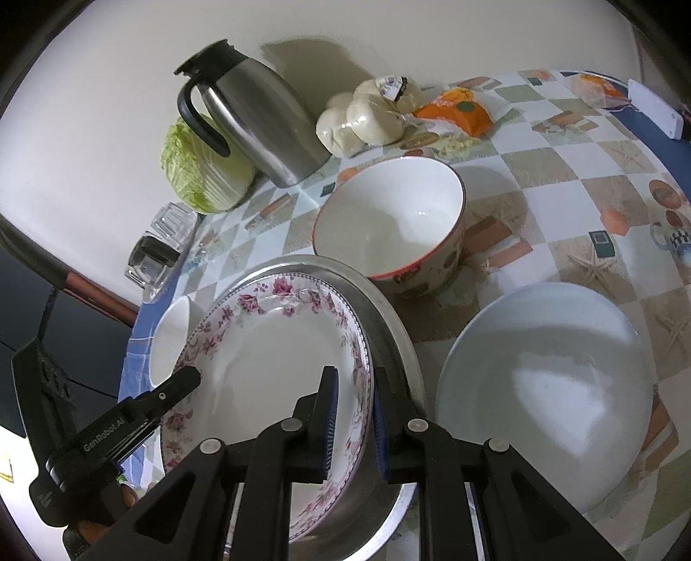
**Depth estimate for the red-rimmed bowl at (389, 225), please.**
Approximately 236 millimeters

**From the camera, how far is the basin wall at (389, 328)?**
Approximately 130 millimeters

**What is the distance between the plain white plate at (544, 376) and the basin wall at (389, 328), measured point to point?**
Approximately 106 millimeters

**Need depth of the steel jug at (259, 125) from the camera.**
Approximately 298 millimeters

**i need the depth for the plain white plate at (544, 376)**
Approximately 127 millimeters

**Taking depth into account, what's the distance between the spot at (366, 235) and the spot at (543, 366)?**
Approximately 177 millimeters

